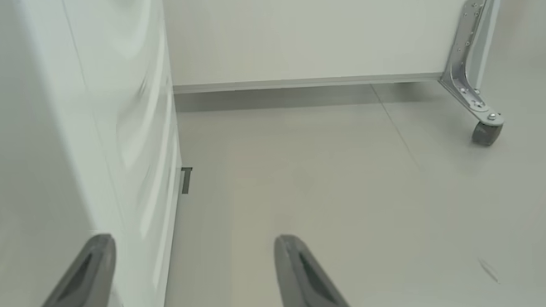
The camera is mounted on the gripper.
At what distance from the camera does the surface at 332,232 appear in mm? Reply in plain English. Roughly 713 mm from the viewpoint.
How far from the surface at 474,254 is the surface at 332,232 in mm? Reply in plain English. I'd say 210 mm.
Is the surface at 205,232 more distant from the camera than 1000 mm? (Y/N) N
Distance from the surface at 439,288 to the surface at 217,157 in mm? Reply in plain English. Roughly 507 mm in a straight line.
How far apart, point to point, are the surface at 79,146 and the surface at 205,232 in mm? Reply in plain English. approx 469 mm
